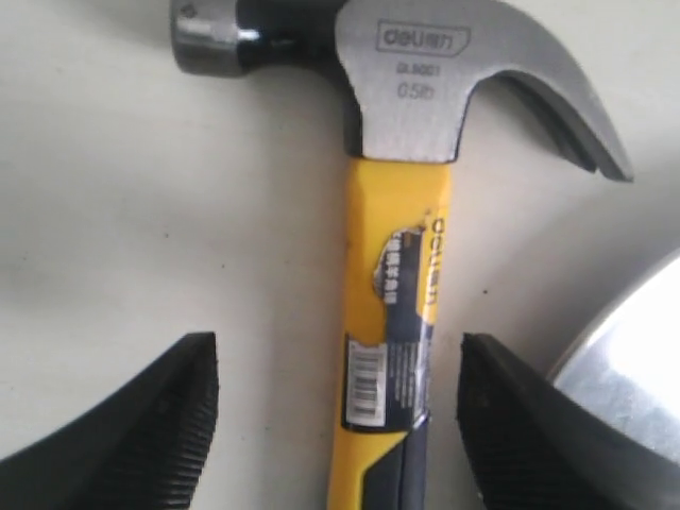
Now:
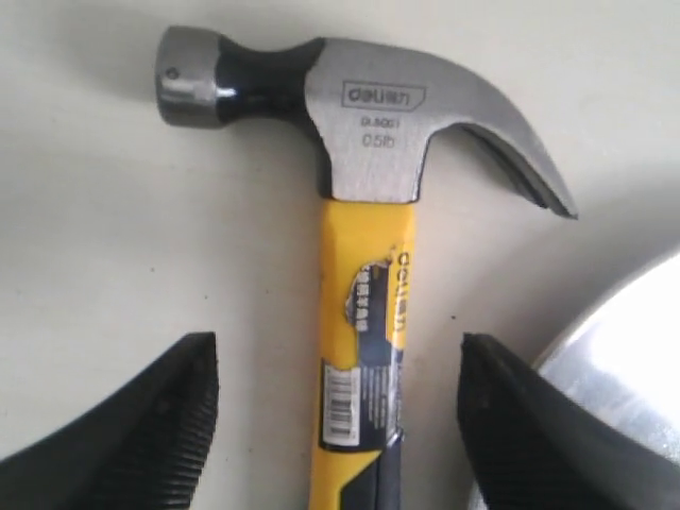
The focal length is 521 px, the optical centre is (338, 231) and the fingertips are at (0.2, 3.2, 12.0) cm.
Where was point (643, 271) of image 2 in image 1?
out of view
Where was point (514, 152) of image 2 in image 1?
[566, 106]
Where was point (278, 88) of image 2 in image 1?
[306, 30]
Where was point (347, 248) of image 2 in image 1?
[377, 213]
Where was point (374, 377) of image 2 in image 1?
[402, 354]
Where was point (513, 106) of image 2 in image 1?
[567, 52]
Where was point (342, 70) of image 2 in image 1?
[378, 8]
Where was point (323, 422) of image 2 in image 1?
[346, 400]
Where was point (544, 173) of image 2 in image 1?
[598, 130]
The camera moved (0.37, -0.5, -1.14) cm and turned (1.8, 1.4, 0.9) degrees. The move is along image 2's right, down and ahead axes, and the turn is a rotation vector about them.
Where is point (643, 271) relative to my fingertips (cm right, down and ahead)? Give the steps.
Same point in image 1: out of view, so can't triangulate
Depth ≈ 15.3 cm
Right of the camera ≈ 8.8 cm
Down from the camera ≈ 1.2 cm
From the fingertips = (right, down, depth) − fingertips = (8.8, 1.2, 15.3) − (0.2, 3.2, 12.0) = (8.6, -2.0, 3.3) cm
Between the fingers? no
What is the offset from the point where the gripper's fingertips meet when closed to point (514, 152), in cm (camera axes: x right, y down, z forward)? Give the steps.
Same point in image 1: (566, 106)
Lens distortion: small
With the camera's turn undone = (566, 106) rotated by (-1.8, -1.4, -0.9) degrees = (548, 121)
Parallax in x = 548 − 514 = 34 px
Pixels from centre = 548 − 338 = 210 px
Depth = (focal length × move right − pixels from centre × move ahead) / parallax = (521 × 0.37 − 210 × (-1.14)) / 34 = (192.77 − (-239.4)) / 34 = 432.17 / 34 = 12.7 cm
Right of the camera = (x − centre x) × depth / focal length = (514 − 338) × 12.7 / 521 = 4.3 cm
Down from the camera = (y − centre y) × depth / focal length = (152 − 231) × 12.7 / 521 = -1.9 cm
From the fingertips = (right, down, depth) − fingertips = (4.3, -1.9, 12.7) − (0.2, 3.2, 12.0) = (4.1, -5.1, 0.7) cm
Between the fingers? no
